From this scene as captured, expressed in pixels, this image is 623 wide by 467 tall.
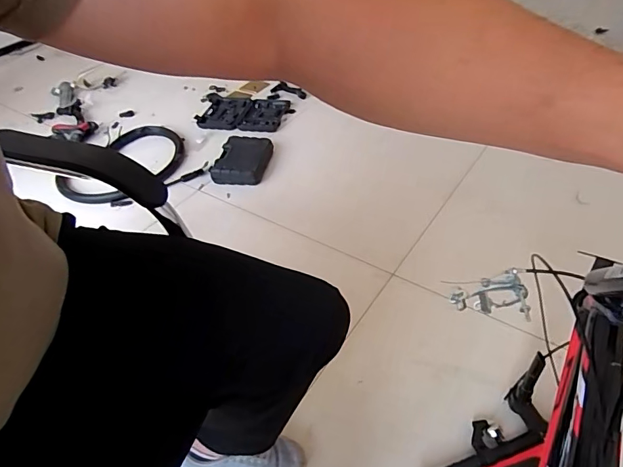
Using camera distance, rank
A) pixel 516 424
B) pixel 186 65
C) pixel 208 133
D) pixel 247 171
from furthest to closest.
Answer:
pixel 208 133, pixel 247 171, pixel 516 424, pixel 186 65

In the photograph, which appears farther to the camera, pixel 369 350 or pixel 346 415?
pixel 369 350

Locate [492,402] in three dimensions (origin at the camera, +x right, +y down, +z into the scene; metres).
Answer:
(0.376, 0.352, 0.896)

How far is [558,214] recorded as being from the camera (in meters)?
1.387

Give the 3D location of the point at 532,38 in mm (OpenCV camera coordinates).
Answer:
(114, -101, 221)

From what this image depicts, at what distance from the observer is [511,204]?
1466mm

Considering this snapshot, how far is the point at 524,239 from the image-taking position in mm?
1443

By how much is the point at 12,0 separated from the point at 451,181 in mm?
1524

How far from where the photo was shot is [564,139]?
22.0 cm

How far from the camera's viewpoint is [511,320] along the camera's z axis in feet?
3.427

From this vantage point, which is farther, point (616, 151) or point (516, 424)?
point (516, 424)

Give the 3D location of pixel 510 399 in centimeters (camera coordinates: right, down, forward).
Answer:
(40.5, 33.7, 87.6)

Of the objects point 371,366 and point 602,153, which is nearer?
point 602,153

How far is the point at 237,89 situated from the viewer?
2120 mm

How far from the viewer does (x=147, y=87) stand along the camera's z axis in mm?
2237

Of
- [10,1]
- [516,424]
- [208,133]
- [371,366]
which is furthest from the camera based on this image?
[208,133]

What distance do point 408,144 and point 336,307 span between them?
4.080 ft

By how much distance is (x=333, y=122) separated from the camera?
73.81 inches

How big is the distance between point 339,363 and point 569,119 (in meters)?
0.885

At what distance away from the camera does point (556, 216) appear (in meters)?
1.390

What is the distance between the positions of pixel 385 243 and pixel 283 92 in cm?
89.7

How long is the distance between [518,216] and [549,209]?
0.093m

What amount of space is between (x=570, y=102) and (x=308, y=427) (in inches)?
33.27
